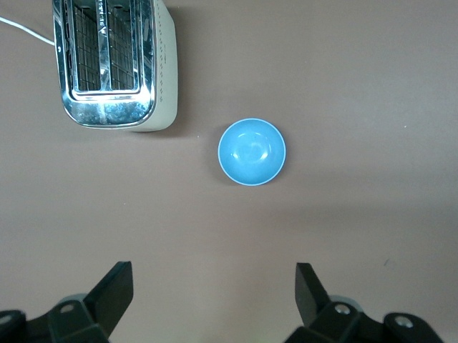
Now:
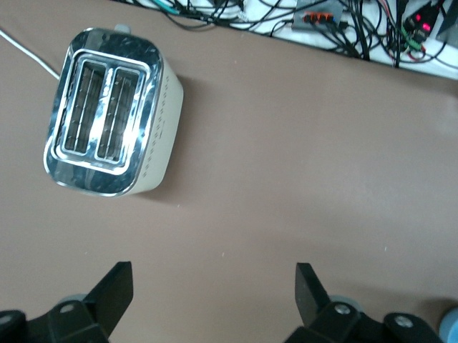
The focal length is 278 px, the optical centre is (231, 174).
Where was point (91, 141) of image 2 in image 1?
[102, 76]
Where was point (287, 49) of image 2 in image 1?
out of view
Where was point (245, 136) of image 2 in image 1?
[245, 51]
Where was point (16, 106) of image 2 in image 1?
[17, 81]
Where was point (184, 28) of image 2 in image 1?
out of view
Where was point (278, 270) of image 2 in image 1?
[306, 173]
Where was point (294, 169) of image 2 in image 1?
[300, 71]
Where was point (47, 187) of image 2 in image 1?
[71, 151]
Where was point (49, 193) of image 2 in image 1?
[74, 156]
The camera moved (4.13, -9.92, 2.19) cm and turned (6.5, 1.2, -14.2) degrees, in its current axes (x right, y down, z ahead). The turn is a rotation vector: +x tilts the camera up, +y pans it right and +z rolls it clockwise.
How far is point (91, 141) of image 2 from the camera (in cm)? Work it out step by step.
In image 1: (102, 76)
Lens distortion: small
Without the rotation = (102, 76) rotated by (-6.5, -1.2, 14.2) degrees = (123, 81)
Disparity in y = 81 - 141 = -60 px
Pixels from centre = 81 - 174 = -93 px
Depth = (focal length · move down - pixels from centre · move ahead) / disparity = (278 · (-9.92) - (-93) · 2.19) / (-60) = (-2757.76 - (-203.67)) / (-60) = -2554.09 / (-60) = 42.6 cm
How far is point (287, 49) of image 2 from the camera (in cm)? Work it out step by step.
In image 1: out of view, so can't triangulate
Estimated depth ≈ 58.4 cm
